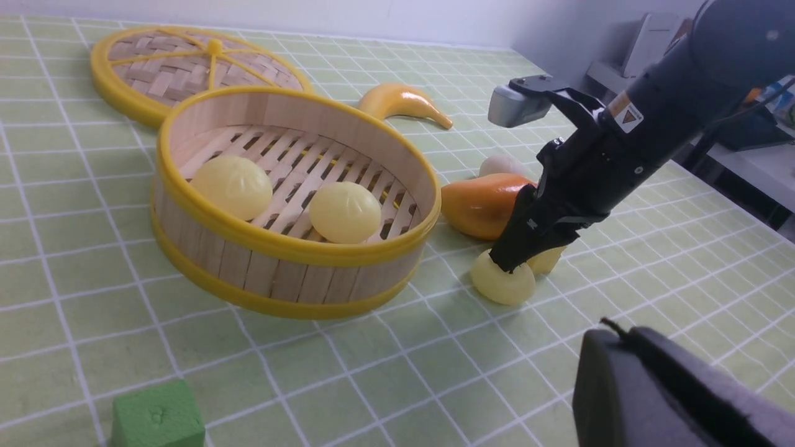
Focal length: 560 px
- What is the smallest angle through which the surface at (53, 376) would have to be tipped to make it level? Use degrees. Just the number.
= 0
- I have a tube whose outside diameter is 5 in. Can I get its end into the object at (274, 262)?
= yes
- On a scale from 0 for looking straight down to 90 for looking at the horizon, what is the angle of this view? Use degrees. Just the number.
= 57
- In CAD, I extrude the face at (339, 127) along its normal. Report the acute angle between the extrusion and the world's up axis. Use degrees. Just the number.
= 87
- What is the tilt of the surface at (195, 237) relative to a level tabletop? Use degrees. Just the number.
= 88
